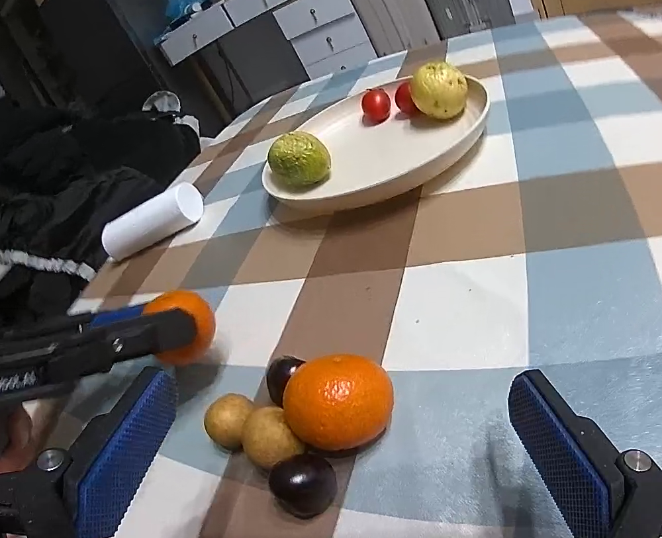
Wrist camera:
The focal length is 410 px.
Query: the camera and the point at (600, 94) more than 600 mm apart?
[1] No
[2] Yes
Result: 1
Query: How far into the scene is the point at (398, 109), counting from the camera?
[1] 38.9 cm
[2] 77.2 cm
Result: 1
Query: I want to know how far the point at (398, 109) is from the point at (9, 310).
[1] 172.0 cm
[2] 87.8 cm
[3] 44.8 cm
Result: 2
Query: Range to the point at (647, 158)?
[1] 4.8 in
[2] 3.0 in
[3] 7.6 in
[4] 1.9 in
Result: 3
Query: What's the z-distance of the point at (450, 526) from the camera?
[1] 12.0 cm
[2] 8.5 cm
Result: 1
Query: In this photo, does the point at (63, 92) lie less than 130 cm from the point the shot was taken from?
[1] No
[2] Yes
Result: 1
